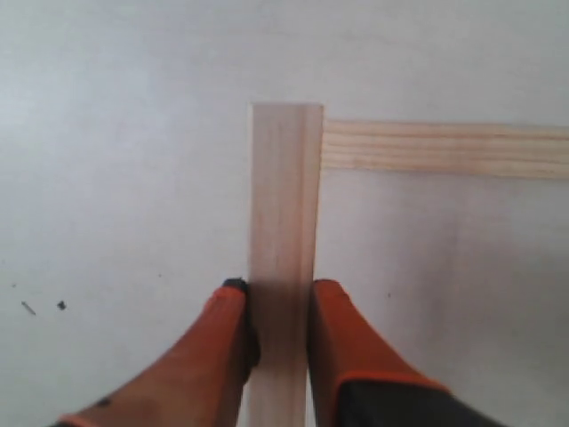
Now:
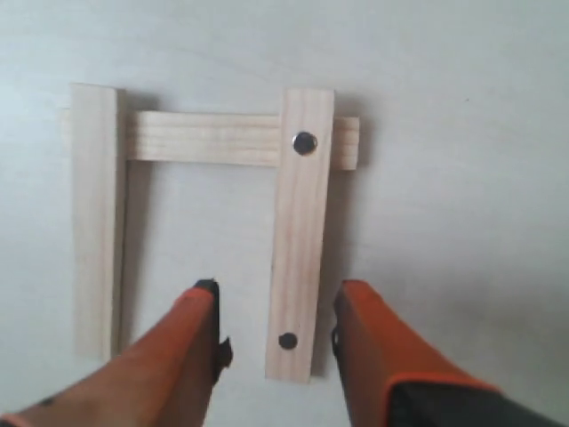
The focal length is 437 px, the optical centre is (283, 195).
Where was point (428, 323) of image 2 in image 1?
out of view
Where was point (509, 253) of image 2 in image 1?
out of view
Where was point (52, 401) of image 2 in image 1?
on the gripper
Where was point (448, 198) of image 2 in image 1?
out of view
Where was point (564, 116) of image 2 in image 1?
out of view
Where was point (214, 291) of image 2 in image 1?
on the gripper
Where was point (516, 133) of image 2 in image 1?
out of view
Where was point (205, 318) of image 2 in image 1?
on the gripper
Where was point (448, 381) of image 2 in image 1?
on the gripper
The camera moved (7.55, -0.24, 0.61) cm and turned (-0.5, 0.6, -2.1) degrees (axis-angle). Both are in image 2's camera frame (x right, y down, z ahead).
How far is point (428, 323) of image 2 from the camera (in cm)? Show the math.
In image 1: out of view, so can't triangulate
Estimated depth ≈ 16.2 cm
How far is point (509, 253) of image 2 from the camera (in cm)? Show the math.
In image 1: out of view, so can't triangulate
Estimated depth ≈ 15.5 cm
